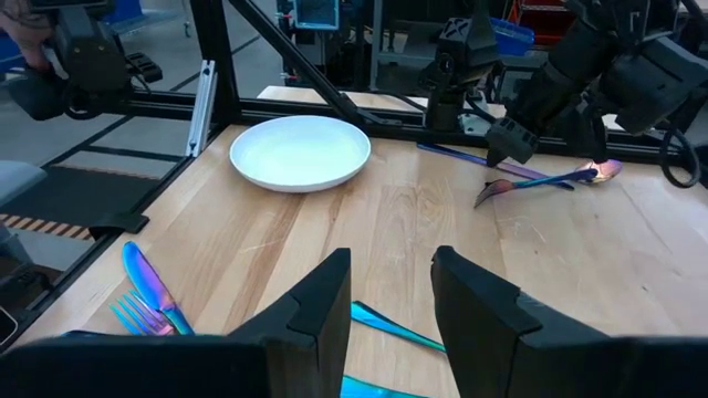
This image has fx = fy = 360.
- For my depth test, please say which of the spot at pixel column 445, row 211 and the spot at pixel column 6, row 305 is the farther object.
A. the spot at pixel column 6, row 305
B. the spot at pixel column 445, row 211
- B
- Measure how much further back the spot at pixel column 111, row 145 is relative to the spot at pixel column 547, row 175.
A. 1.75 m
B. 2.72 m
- A
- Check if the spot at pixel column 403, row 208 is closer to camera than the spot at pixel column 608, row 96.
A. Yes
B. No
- B
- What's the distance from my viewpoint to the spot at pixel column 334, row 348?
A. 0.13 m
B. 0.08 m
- B
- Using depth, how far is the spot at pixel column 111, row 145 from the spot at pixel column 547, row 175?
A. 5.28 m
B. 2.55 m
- B
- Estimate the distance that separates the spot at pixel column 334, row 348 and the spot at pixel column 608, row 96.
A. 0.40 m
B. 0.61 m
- A
